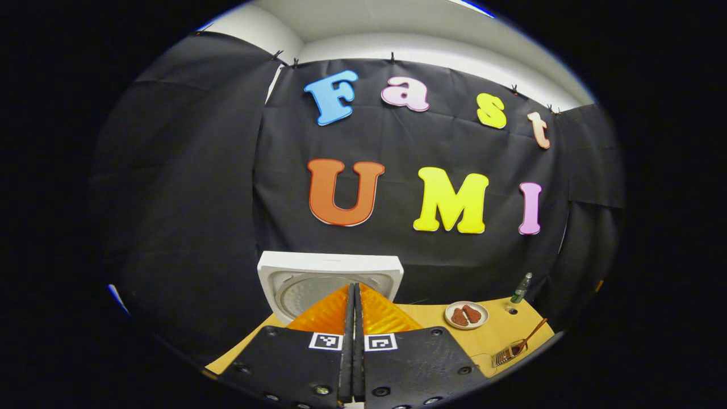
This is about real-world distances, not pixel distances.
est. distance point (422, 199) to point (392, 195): 12.2 cm.
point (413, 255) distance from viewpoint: 68.5 cm.
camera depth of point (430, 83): 63.4 cm.
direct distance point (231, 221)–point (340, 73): 91.5 cm.
